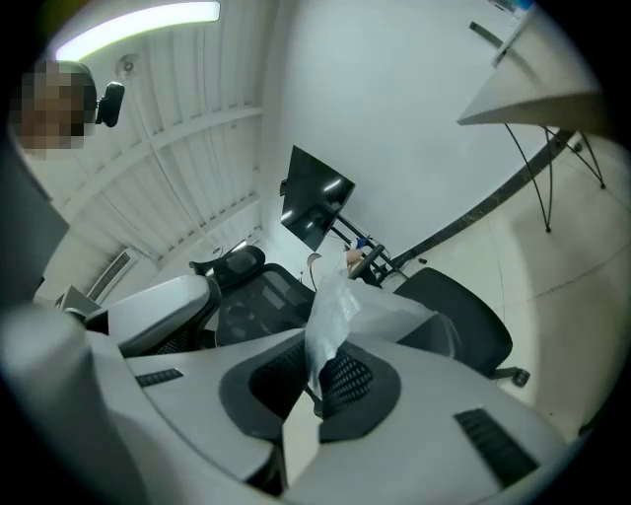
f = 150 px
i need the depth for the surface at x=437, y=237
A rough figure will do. ~118 cm.
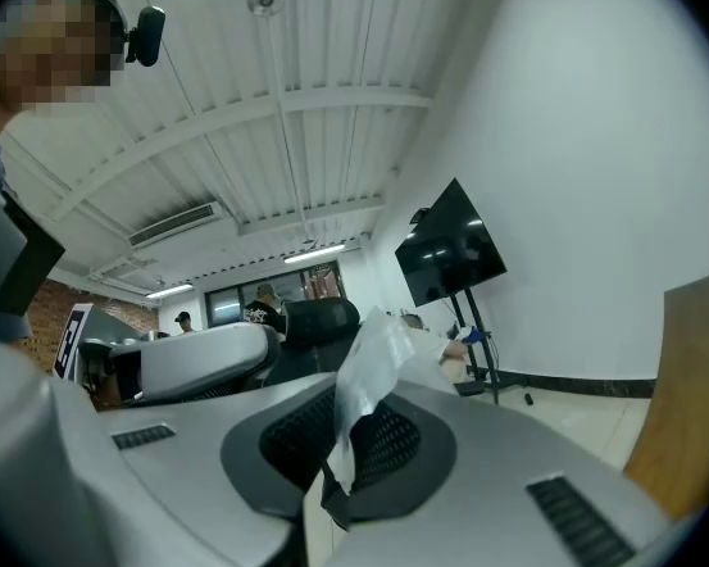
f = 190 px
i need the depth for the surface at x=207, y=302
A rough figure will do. ~371 cm.
